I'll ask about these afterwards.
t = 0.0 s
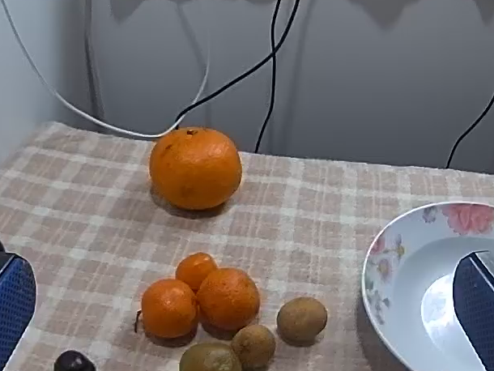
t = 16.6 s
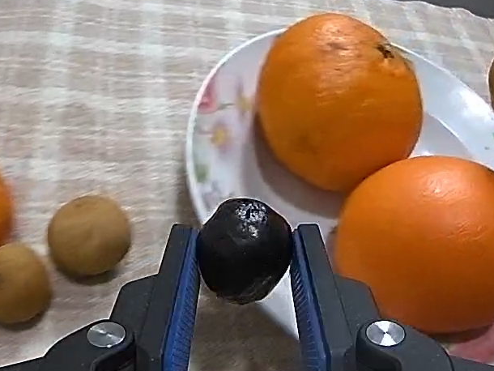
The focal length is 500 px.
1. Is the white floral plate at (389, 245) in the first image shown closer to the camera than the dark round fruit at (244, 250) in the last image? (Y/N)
N
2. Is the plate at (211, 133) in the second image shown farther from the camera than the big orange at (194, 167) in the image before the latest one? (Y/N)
N
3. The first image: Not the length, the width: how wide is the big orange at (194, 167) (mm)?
73 mm
